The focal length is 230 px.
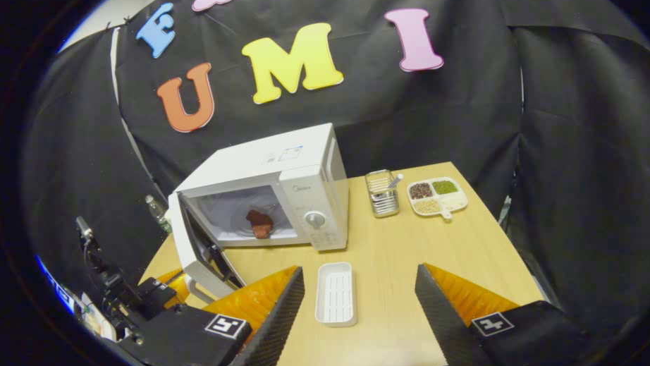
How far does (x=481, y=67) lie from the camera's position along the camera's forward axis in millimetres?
606

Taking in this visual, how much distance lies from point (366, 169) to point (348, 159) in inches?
3.59

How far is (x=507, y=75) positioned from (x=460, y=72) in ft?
0.76

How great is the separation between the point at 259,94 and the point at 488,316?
96.5 centimetres

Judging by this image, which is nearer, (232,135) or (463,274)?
(463,274)

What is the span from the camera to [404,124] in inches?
31.90

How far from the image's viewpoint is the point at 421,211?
55.8cm

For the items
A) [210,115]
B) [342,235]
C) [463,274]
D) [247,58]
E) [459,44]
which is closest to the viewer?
[463,274]

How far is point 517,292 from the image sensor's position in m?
0.26

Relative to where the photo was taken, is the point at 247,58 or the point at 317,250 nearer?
the point at 317,250

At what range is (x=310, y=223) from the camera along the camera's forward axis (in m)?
0.46

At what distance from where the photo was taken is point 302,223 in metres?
0.47

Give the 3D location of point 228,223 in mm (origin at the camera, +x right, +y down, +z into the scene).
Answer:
(-313, 144, 667)

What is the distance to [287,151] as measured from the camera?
53.4 cm

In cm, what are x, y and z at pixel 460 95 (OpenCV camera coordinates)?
(51.4, -38.9, 69.6)

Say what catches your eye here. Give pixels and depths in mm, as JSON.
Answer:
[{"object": "food", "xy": [260, 221], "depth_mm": 622}, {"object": "empty white tray", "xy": [335, 294], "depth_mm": 400}, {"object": "microwave oven", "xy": [278, 194], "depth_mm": 477}, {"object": "small metal rack", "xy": [382, 194], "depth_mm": 590}, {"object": "counter", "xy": [390, 345], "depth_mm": 280}, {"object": "divided dish", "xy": [436, 195], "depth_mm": 594}]

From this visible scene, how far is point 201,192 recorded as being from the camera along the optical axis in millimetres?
508

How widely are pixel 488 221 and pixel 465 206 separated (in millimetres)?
86
